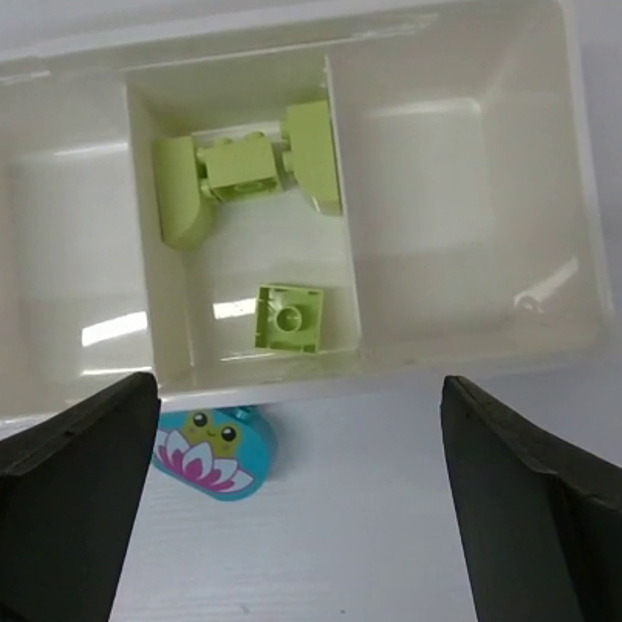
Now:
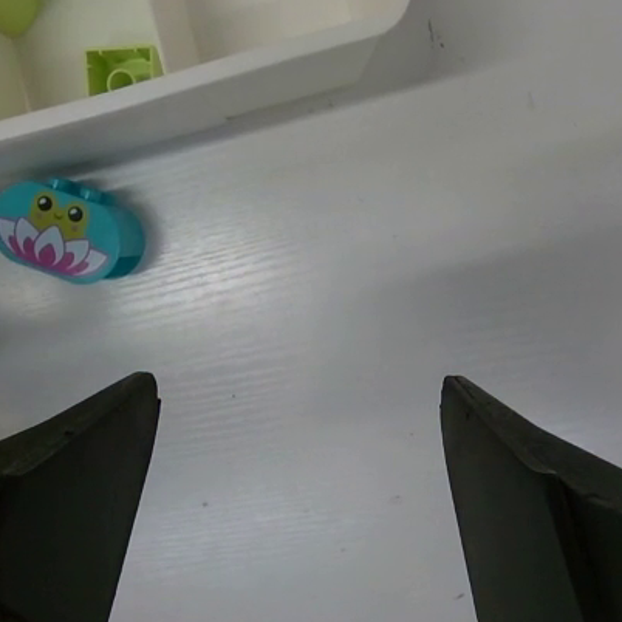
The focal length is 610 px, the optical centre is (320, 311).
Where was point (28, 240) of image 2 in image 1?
[178, 452]
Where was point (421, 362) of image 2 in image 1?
hidden
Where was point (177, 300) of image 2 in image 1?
[300, 513]
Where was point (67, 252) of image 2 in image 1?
[214, 469]
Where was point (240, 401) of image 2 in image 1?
[348, 619]
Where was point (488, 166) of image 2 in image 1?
[614, 426]
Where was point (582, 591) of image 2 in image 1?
on the gripper
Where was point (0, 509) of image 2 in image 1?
on the gripper
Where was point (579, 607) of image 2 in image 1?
on the gripper
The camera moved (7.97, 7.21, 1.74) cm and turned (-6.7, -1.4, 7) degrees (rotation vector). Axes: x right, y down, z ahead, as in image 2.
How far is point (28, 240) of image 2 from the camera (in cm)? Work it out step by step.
In image 1: (178, 452)
Lens distortion: small
Corrected for the turn = (178, 452) rotated by (6.7, 1.4, -7) degrees = (210, 393)
Shift in x = 210 - 28 = 182 px
Pixels from centre = 210 - 320 = -110 px
Depth = (focal length * move right - pixels from centre * move ahead) / shift = (610 * 7.97 - (-110) * 1.74) / 182 = (4861.7 - (-191.4)) / 182 = 5053.1 / 182 = 27.8 cm
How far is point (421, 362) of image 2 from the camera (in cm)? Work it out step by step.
In image 1: hidden, so can't triangulate
Depth ≈ 30.0 cm
